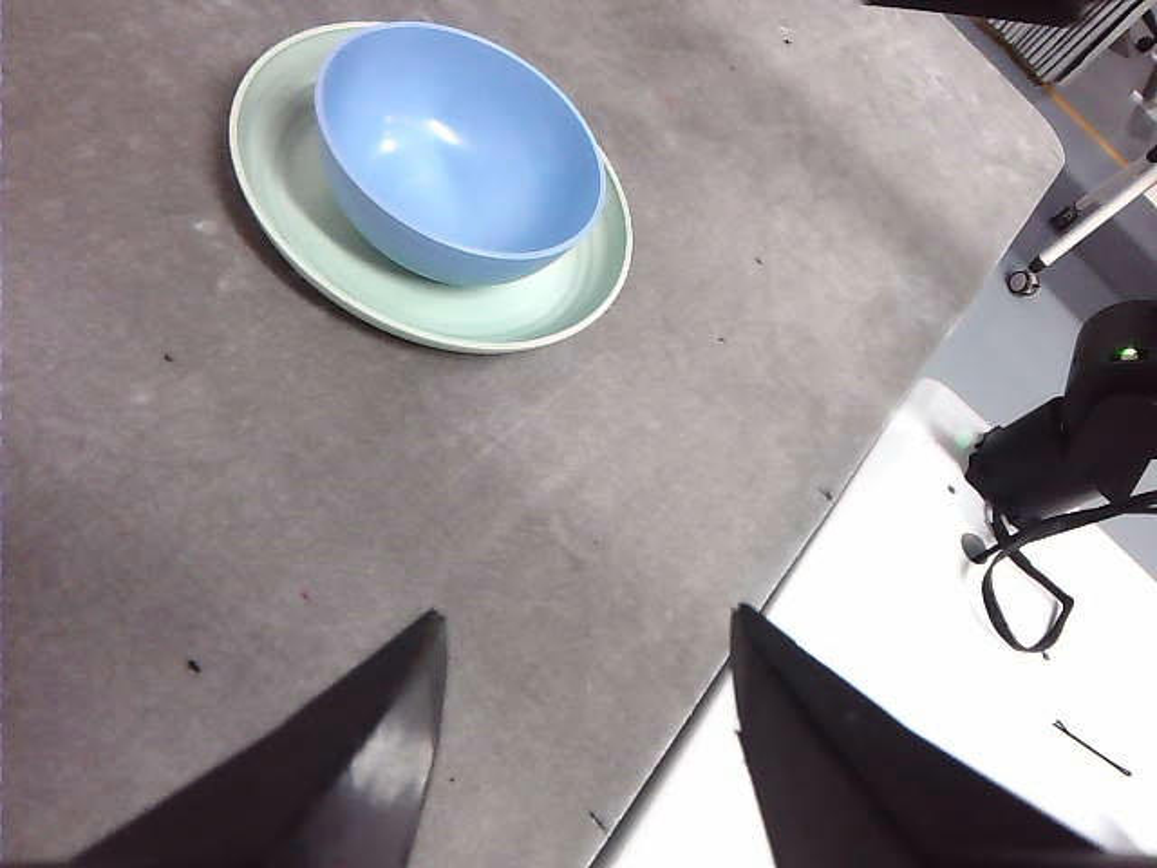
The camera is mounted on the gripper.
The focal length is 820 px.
The blue bowl measures 5.3 in across.
